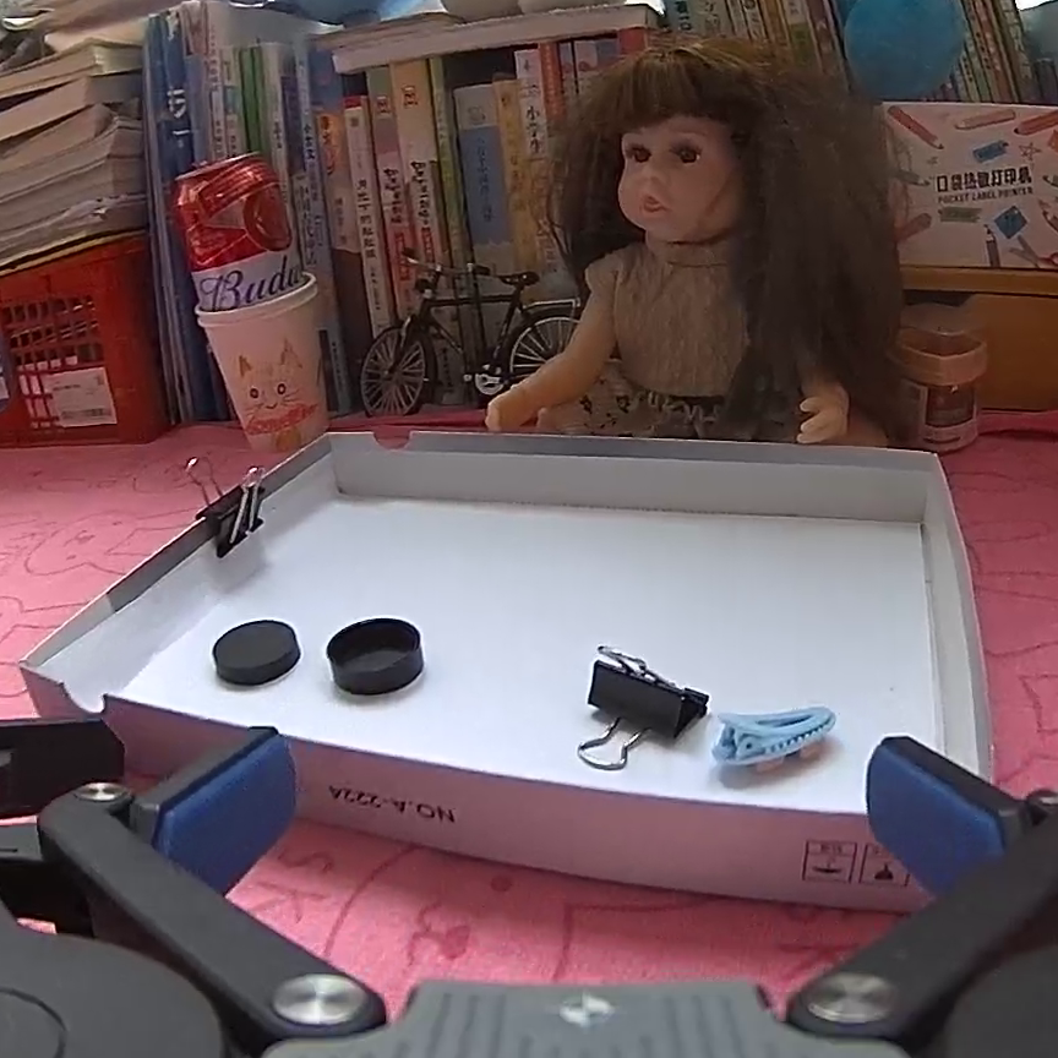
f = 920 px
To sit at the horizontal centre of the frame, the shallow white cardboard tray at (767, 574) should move left.
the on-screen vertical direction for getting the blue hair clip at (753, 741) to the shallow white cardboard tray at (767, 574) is up
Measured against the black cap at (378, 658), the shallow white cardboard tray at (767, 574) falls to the right in the image.
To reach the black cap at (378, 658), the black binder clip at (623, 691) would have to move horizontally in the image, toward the left.
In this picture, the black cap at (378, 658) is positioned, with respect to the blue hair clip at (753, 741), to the left.
